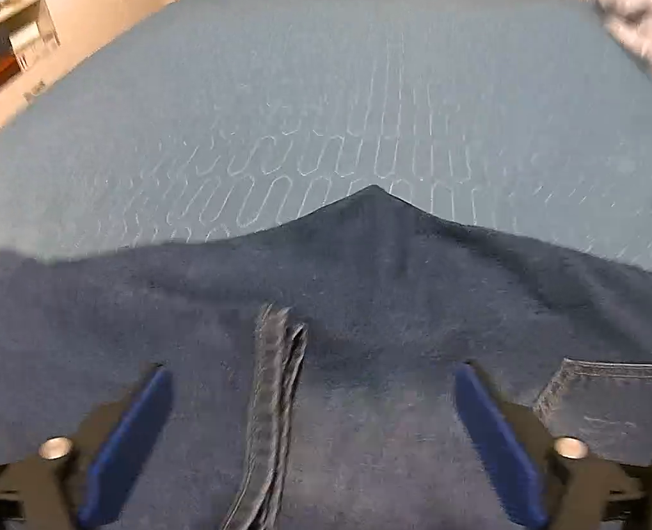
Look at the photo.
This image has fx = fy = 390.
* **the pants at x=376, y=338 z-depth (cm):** 21.4
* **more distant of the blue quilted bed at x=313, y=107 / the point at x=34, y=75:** point at x=34, y=75
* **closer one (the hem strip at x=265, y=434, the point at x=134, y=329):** hem strip at x=265, y=434
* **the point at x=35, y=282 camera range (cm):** 26.9
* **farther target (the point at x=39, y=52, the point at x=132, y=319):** point at x=39, y=52
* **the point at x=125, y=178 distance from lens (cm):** 35.4
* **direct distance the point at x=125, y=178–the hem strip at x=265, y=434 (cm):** 29.5
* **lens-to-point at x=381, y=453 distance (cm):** 17.4
